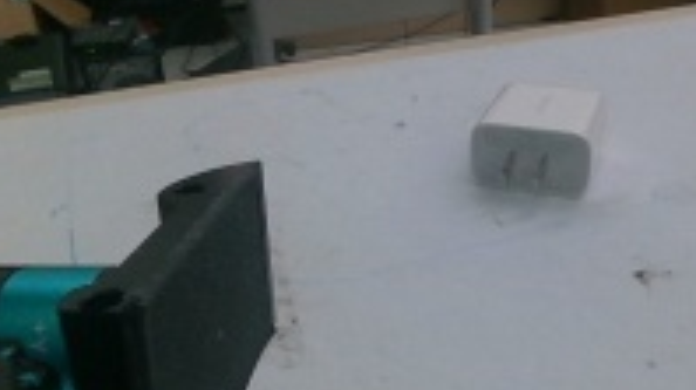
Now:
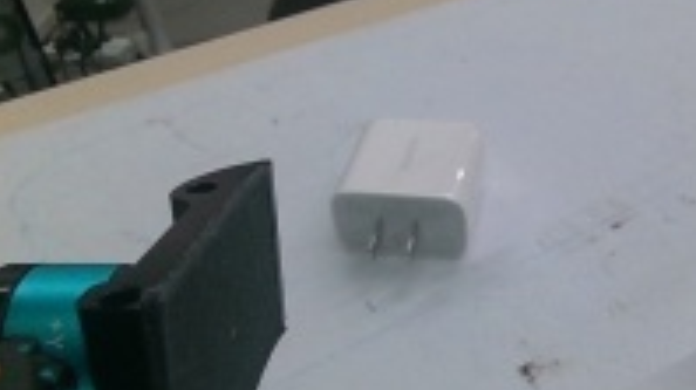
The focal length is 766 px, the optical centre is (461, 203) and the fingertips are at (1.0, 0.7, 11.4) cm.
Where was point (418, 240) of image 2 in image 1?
[543, 179]
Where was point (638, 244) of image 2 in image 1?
out of view
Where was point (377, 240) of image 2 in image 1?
[507, 174]
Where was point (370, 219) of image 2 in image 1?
[504, 153]
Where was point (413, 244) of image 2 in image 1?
[538, 183]
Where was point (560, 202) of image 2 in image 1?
[675, 168]
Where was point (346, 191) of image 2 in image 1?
[486, 123]
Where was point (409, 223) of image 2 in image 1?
[539, 157]
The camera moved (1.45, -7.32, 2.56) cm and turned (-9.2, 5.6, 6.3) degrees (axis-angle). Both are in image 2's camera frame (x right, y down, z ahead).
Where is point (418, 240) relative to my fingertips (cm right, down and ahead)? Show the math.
Match in image 1: (543, 179)
Lens distortion: small
Corrected for the turn = (543, 179) rotated by (9.2, -5.6, -6.3) degrees = (459, 50)
Shift in y = 50 - 240 = -190 px
Pixels from centre = 50 - 203 = -153 px
Depth = (focal length * move down - pixels from centre * move ahead) / shift = (766 * (-7.32) - (-153) * 2.56) / (-190) = (-5607.12 - (-391.68)) / (-190) = -5215.44 / (-190) = 27.4 cm
Right of the camera = (x - centre x) * depth / focal length = (418 - 461) * 27.4 / 766 = -1.5 cm
Down from the camera = (y - centre y) * depth / focal length = (240 - 203) * 27.4 / 766 = 1.3 cm
Offset = (right, down, depth) - fingertips = (-1.5, 1.3, 27.4) - (1.0, 0.7, 11.4) = (-2.5, 0.6, 16.0) cm
Between the fingers? no
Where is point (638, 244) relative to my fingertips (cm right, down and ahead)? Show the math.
Match in image 1: out of view, so can't triangulate
Estimated depth ~ 27.3 cm
Right of the camera = (x - centre x) * depth / focal length = (638 - 461) * 27.3 / 766 = 6.3 cm
Down from the camera = (y - centre y) * depth / focal length = (244 - 203) * 27.3 / 766 = 1.5 cm
Offset = (right, down, depth) - fingertips = (6.3, 1.5, 27.3) - (1.0, 0.7, 11.4) = (5.3, 0.8, 15.9) cm
Between the fingers? no
